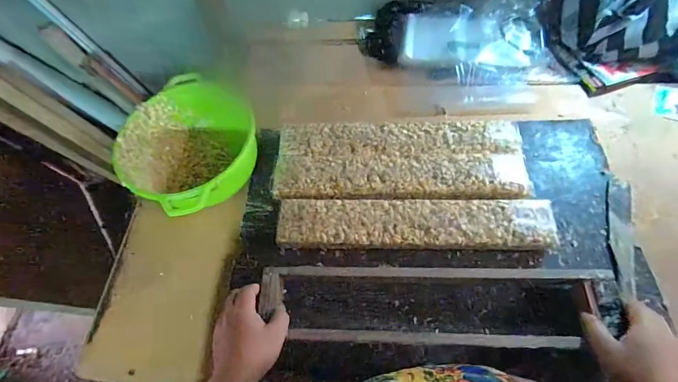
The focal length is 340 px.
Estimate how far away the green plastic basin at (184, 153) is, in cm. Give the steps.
Edge pixels: (231, 92), (136, 196)
Physical size ≈ 23.1 cm
Apparent size = sqrt((231 - 136)^2 + (196 - 92)^2) = 141 px
Depth = focal length * physical size / apparent size = 340 * 23.1 / 141 = 55.7 cm
